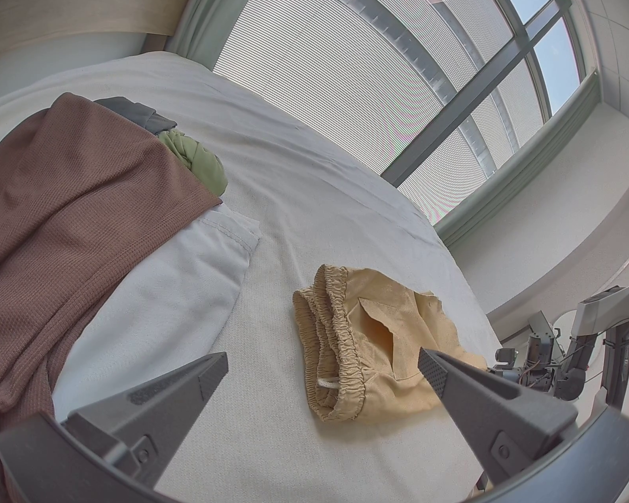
At what distance from the camera does point column 497, row 233 appear? A rough figure will do.
approximately 1542 millimeters
What is the direct line distance between point column 392, row 92 and point column 277, row 302? A rough figure will do.
approximately 1408 millimeters
Need to know if point column 153, row 219 is further from the camera than point column 247, row 309. Return a boolean.
false
From this vantage point, how far off is point column 179, row 153? A rough figure will do.
approximately 213 millimeters
Can you estimate how far point column 247, row 309 is from point column 153, row 219? A rough figure will do.
approximately 127 millimeters
How much distance lies between point column 179, row 153 and point column 460, row 244, point to point? A rough figure will do.
approximately 2306 millimeters
Camera-to-point column 392, row 92 range? A rough figure will do.
approximately 1022 millimeters
